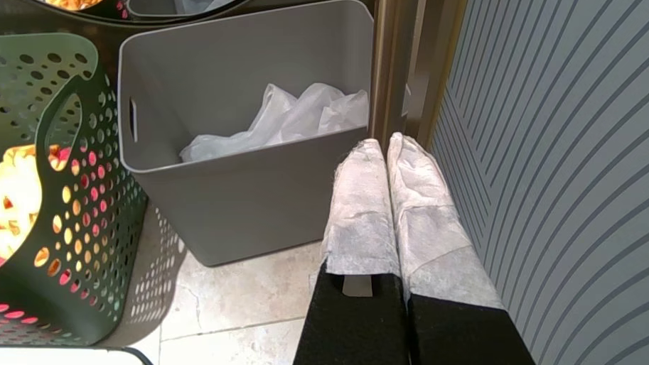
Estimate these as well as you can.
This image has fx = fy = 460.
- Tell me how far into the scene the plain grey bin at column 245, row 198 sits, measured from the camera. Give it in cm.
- 62.3 cm
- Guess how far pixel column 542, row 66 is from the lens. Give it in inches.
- 9.5 in
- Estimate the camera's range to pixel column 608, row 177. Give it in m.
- 0.199 m
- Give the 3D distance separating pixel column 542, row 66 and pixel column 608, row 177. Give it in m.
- 0.076 m
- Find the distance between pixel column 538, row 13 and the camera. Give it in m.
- 0.239 m
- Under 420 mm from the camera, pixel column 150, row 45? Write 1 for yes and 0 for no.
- 0
